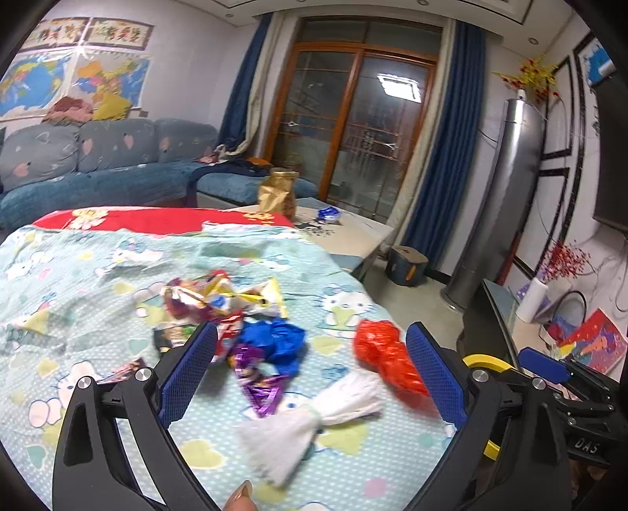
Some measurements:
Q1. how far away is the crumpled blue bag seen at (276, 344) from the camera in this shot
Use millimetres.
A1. Around 235 millimetres

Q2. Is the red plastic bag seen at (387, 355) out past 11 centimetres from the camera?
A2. Yes

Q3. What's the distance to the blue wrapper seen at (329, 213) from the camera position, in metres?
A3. Around 1.33 metres

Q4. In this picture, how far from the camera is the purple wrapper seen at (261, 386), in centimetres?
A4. Around 19 centimetres

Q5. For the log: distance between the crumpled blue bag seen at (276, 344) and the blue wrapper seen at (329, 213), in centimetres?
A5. Around 115 centimetres

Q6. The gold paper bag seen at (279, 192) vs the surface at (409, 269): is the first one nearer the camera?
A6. Yes

